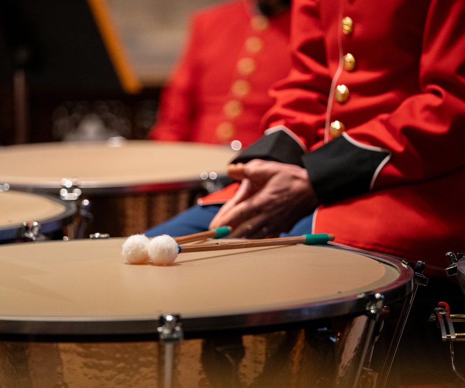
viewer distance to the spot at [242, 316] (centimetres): 108.2
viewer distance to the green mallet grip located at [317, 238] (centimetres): 137.1
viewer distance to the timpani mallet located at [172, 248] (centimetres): 123.2
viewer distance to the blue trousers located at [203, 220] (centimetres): 164.1
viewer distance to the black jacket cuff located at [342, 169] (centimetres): 148.2
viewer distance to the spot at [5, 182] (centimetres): 185.9
